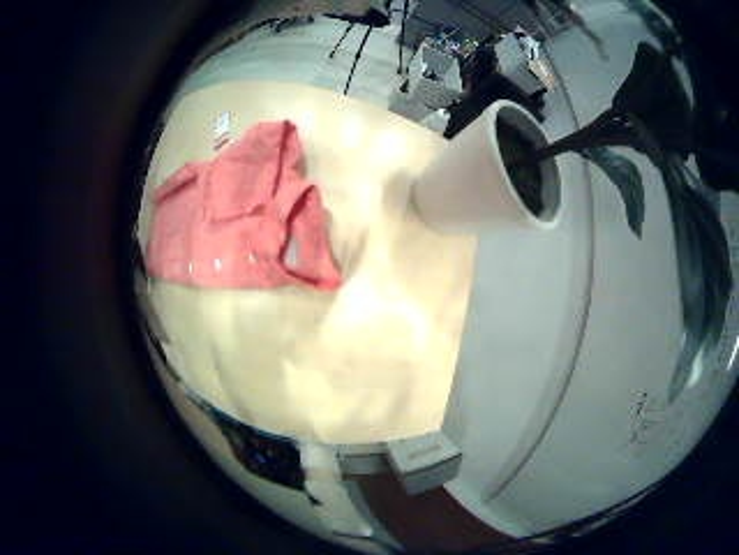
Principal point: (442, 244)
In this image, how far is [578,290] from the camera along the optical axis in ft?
1.765

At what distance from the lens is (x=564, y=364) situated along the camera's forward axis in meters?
0.495

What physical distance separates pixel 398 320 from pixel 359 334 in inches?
3.05

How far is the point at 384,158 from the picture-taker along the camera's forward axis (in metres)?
0.304

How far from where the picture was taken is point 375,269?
0.292m

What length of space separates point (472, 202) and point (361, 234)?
0.195m

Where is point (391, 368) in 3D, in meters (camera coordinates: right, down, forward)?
(-0.105, 0.250, 0.293)

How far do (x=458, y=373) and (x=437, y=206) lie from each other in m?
1.064

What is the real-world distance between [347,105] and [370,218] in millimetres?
247

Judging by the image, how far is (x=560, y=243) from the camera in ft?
2.093

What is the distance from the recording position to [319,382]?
0.218m

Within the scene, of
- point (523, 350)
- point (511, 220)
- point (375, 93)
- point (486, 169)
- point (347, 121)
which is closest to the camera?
point (486, 169)

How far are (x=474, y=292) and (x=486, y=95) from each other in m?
1.141

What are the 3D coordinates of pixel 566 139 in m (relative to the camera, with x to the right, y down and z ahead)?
(0.130, -0.110, 0.140)

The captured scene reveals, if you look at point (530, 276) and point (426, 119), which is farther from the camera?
point (426, 119)

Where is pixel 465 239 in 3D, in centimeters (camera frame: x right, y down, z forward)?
(5.0, -1.1, 39.6)

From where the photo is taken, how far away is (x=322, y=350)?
23.1 centimetres

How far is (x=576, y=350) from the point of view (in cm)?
47.9

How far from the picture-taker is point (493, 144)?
0.510 ft

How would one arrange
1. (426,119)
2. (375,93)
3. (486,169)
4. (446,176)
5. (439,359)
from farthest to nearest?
(375,93) → (426,119) → (439,359) → (446,176) → (486,169)

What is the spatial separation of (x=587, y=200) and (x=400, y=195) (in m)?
0.717

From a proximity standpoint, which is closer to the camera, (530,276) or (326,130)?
(326,130)
